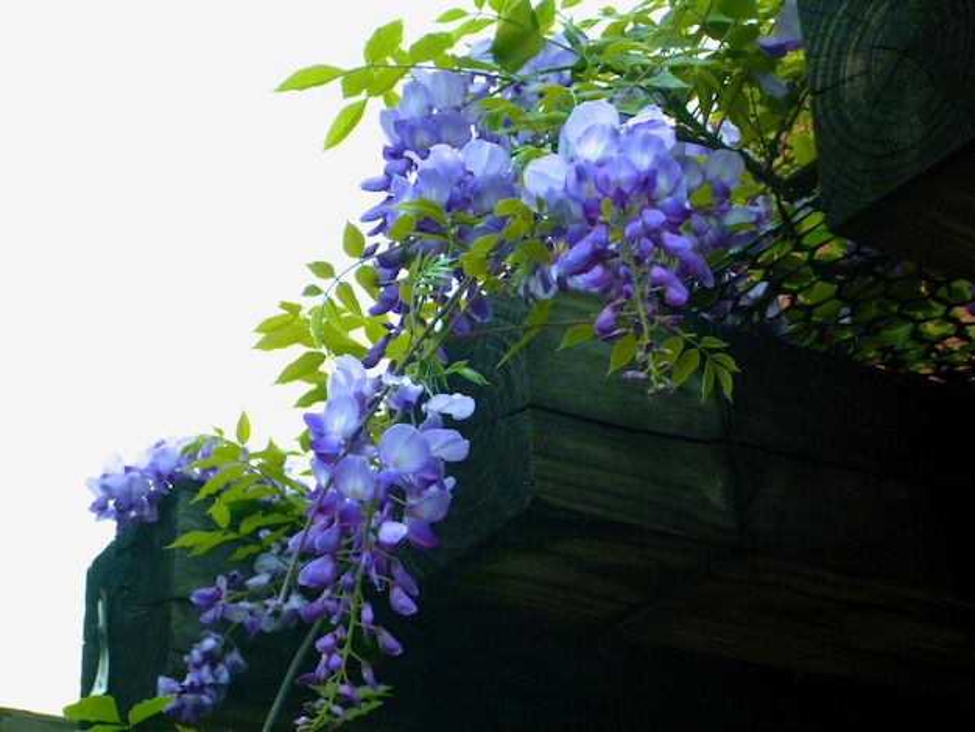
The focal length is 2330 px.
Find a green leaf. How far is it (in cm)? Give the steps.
Location: (310, 78)
Edge pixels: (274, 89), (343, 69)
Size in pixels = sqrt((343 - 274)**2 + (89 - 69)**2) = 72 px
Actual size ~ 4.5 cm
Distance from the camera = focal length * actual size / size in pixels = 2330 * 4.5 / 72 = 145.6 cm
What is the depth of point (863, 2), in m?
1.281
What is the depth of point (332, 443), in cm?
139.5
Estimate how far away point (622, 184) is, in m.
1.323
